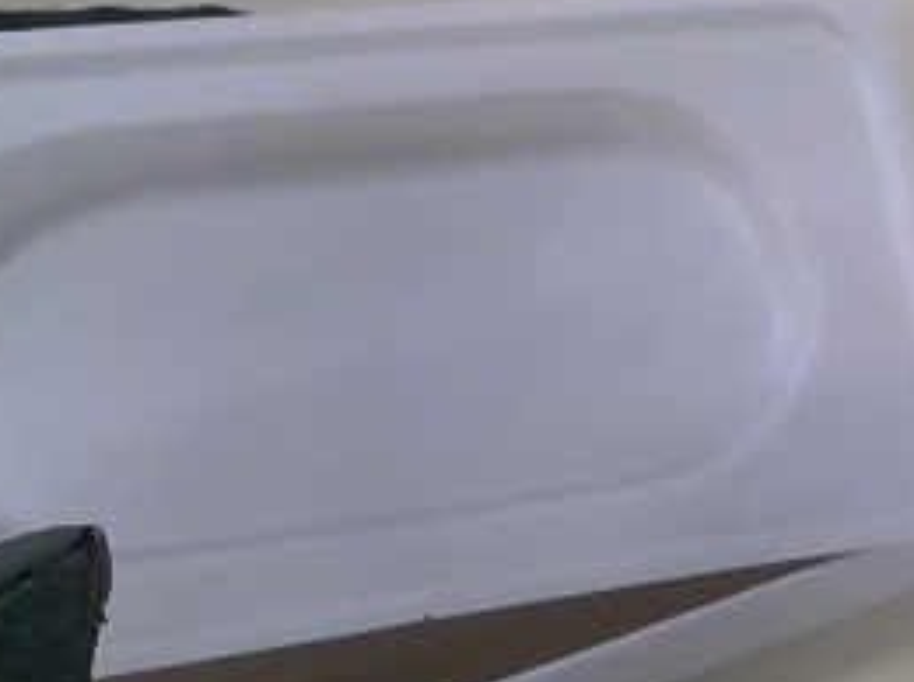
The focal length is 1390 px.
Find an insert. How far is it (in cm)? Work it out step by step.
Location: (376, 341)
Opposite edges: (297, 19), (363, 634)
Apparent span = √((363 − 297)² + (634 − 19)²) = 619 px
True span ≈ 7.8 cm
Distance = focal length × true span / apparent span = 1390 × 7.8 / 619 = 17.5 cm
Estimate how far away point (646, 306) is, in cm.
19.1
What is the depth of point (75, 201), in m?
0.17
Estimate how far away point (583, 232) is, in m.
0.19
